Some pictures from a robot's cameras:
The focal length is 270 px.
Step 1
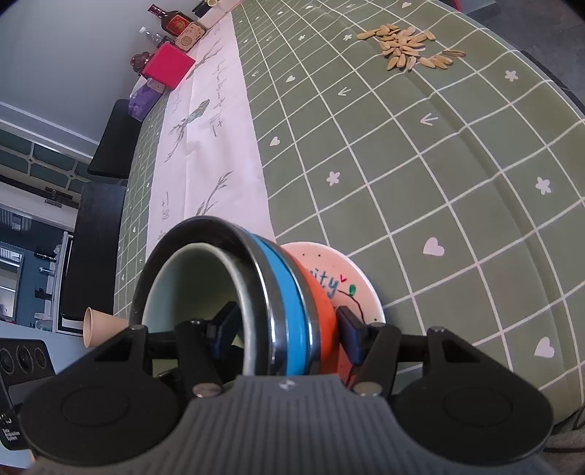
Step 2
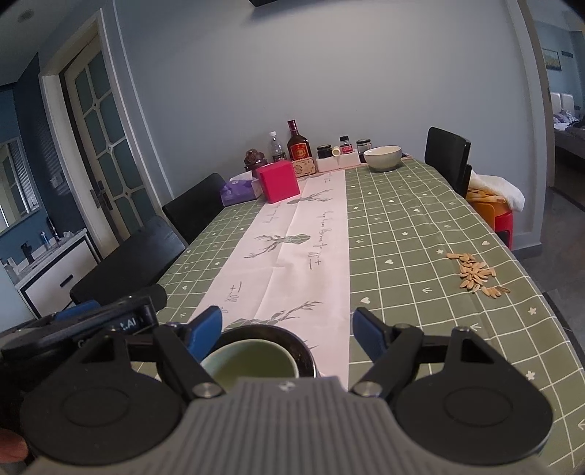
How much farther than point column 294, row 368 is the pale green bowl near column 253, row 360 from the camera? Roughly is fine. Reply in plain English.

Relative to the camera, the pale green bowl near column 253, row 360 is deeper than point column 294, row 368 by 4 cm.

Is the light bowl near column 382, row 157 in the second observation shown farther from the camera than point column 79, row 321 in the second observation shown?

Yes

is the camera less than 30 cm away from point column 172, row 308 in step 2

No

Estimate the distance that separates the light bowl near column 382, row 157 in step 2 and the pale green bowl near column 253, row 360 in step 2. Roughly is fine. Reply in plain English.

distance from the light bowl near column 382, row 157 in step 2 to the pale green bowl near column 253, row 360 in step 2 is roughly 87 cm

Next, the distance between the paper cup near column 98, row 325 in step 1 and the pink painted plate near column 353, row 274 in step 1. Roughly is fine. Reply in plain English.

As the crow flies, the paper cup near column 98, row 325 in step 1 to the pink painted plate near column 353, row 274 in step 1 is 43 cm.

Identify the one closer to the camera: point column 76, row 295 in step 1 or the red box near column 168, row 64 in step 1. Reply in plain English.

Between point column 76, row 295 in step 1 and the red box near column 168, row 64 in step 1, the lens is nearest to point column 76, row 295 in step 1.

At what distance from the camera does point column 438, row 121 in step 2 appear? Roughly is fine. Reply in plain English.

Point column 438, row 121 in step 2 has a depth from the camera of 103 cm.

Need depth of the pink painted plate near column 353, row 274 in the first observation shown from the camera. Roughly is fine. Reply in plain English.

The z-distance from the camera to the pink painted plate near column 353, row 274 in the first observation shown is 17 cm.

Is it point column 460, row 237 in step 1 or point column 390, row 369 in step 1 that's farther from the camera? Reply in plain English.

Looking at point column 460, row 237 in step 1 and point column 390, row 369 in step 1, the one further back is point column 460, row 237 in step 1.

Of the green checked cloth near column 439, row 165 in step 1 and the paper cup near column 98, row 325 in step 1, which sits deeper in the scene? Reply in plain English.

Of the green checked cloth near column 439, row 165 in step 1 and the paper cup near column 98, row 325 in step 1, the one with the larger depth is the paper cup.

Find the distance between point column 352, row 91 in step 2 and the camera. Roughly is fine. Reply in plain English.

The camera is separated from point column 352, row 91 in step 2 by 104 cm.

